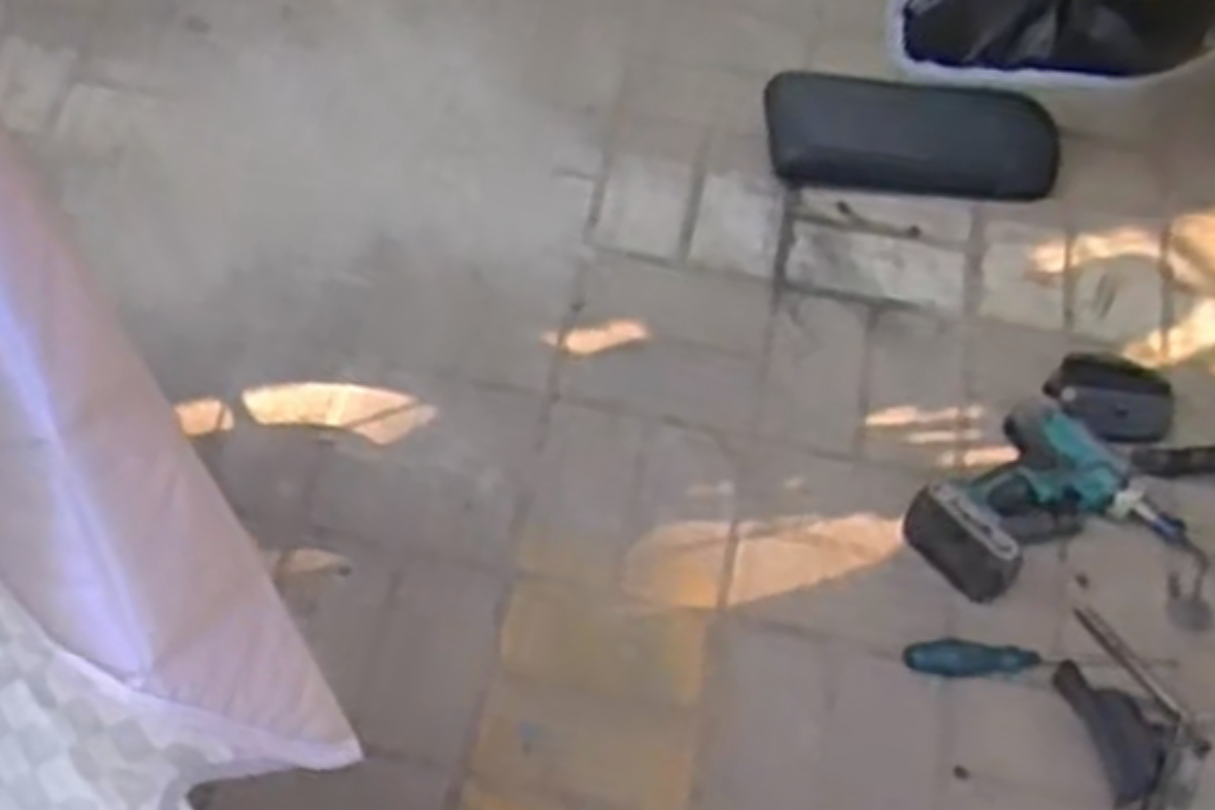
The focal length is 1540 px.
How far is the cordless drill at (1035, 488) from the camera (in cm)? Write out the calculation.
Opposite edges: (1061, 406), (1197, 561)
Physical span ≈ 18.3 cm
Span in pixels = sqrt((1197 - 1061)^2 + (561 - 406)^2) = 206 px
Distance from the camera = focal length * physical span / span in pixels = 1540 * 18.3 / 206 = 136.8 cm
